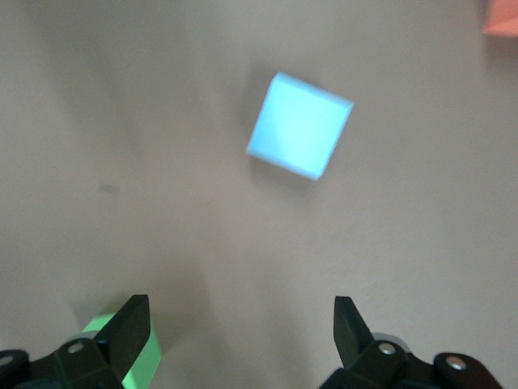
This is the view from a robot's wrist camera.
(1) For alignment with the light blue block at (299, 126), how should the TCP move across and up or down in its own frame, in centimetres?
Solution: 3.9 centimetres right; 10.9 centimetres up.
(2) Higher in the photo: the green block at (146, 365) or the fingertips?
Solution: The fingertips.
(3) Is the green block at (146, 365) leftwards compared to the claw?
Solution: Yep.
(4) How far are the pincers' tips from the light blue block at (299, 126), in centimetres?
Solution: 14.0 centimetres.
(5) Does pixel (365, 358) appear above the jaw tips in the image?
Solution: Nope.
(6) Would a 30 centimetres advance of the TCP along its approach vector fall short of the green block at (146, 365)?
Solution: Nope.
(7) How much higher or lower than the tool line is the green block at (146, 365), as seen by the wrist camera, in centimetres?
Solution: 11.3 centimetres down.
